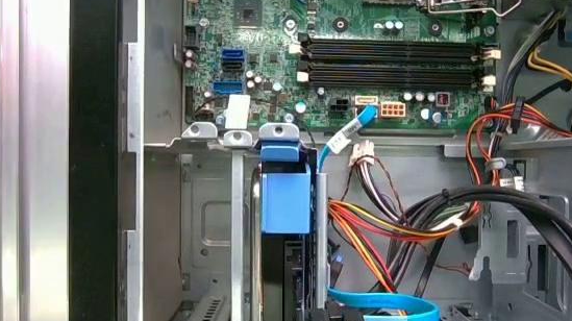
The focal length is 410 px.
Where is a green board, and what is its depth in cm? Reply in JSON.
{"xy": [243, 2], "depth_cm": 31.5}
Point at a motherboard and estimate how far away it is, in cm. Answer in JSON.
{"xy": [308, 18], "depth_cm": 31.8}
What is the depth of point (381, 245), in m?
0.29
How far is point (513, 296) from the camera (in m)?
0.30
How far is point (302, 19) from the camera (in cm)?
31.9
